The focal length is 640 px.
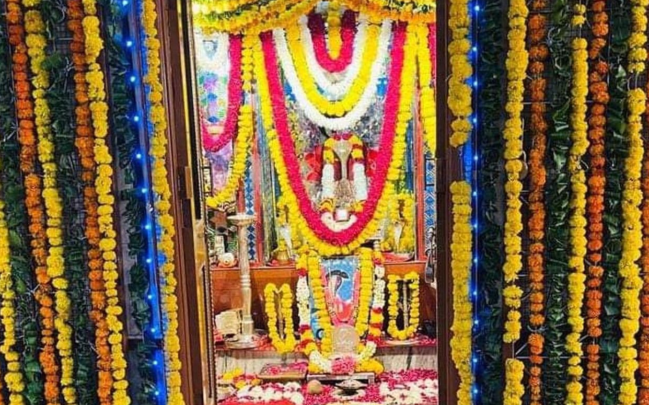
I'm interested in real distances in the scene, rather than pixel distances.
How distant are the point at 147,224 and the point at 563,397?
1701 millimetres

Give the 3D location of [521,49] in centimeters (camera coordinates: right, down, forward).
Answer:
(68, -53, 219)

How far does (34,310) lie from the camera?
2.46 m

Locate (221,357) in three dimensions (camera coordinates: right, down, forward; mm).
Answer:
(-732, 1103, 4535)

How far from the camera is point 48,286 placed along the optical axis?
2.43 metres

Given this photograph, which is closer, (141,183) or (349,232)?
(141,183)

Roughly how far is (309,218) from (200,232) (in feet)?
6.38

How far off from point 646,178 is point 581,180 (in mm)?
234

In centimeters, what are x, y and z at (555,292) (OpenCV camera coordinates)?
(85, 33, 234)

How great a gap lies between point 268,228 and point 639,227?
2.97 metres

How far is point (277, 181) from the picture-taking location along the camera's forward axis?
4728mm

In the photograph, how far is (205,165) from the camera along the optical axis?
475 centimetres

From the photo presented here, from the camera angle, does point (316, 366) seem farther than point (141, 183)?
Yes

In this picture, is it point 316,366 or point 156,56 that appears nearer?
point 156,56

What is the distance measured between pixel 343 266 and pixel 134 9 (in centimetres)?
271

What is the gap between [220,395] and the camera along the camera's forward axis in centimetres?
418

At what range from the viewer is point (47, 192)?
2.34m

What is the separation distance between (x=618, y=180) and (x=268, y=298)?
290 centimetres

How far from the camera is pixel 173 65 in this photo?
2.46 m

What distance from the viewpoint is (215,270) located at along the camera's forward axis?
4.71 metres

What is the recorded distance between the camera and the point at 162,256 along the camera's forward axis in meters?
2.45
